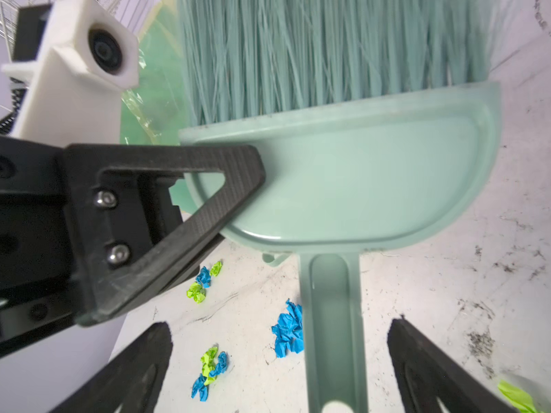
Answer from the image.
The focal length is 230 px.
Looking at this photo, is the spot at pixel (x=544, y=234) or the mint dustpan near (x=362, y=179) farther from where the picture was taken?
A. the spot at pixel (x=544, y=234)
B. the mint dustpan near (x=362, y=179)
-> A. the spot at pixel (x=544, y=234)
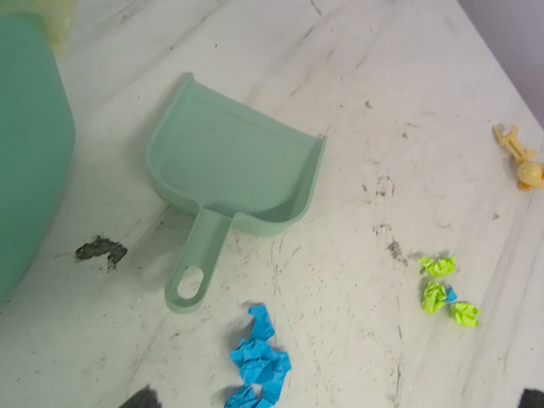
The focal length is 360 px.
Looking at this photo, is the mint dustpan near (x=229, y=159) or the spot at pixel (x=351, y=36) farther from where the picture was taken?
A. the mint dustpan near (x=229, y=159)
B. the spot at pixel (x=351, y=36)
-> B. the spot at pixel (x=351, y=36)
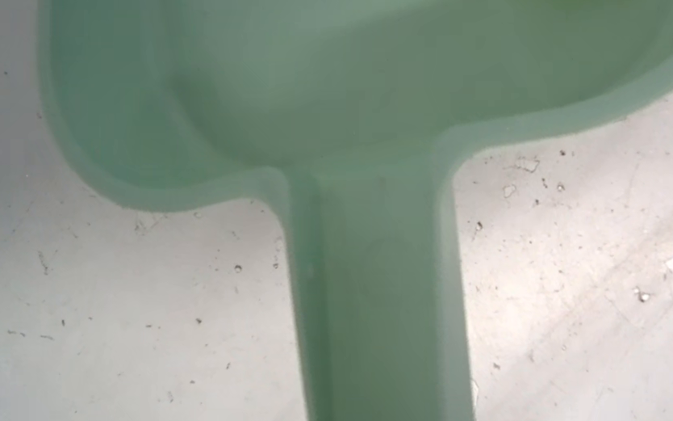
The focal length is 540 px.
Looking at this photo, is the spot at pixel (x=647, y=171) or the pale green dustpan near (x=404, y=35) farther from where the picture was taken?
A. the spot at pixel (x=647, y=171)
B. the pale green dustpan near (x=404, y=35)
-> A. the spot at pixel (x=647, y=171)
